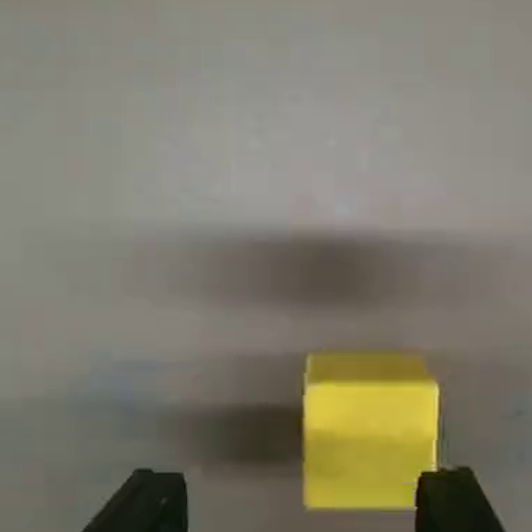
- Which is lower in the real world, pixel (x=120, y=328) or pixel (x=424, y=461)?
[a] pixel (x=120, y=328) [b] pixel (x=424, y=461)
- a
